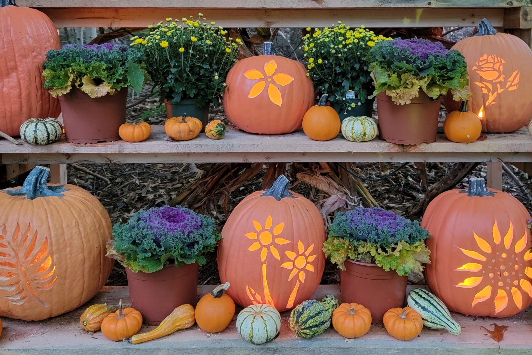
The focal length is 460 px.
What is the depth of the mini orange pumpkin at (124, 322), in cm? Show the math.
Edge pixels: (134, 308), (109, 339)
Actual size ~ 18.4 cm
Apparent size = sqrt((134 - 109)**2 + (339 - 308)**2) = 40 px
Depth = focal length * actual size / apparent size = 460 * 18.4 / 40 = 211.6 cm
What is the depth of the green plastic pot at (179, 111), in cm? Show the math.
Edge pixels: (164, 102), (208, 116)
Actual size ~ 25.1 cm
Apparent size = sqrt((208 - 164)**2 + (116 - 102)**2) = 46 px
Depth = focal length * actual size / apparent size = 460 * 25.1 / 46 = 251.0 cm
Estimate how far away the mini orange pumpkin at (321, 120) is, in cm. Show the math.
Edge pixels: (322, 94), (322, 141)
Actual size ~ 23.6 cm
Apparent size = 141 - 94 = 47 px
Depth = focal length * actual size / apparent size = 460 * 23.6 / 47 = 231.0 cm
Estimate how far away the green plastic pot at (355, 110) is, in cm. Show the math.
Edge pixels: (332, 106), (374, 100)
Actual size ~ 23.2 cm
Apparent size = sqrt((374 - 332)**2 + (106 - 100)**2) = 42 px
Depth = focal length * actual size / apparent size = 460 * 23.2 / 42 = 254.1 cm
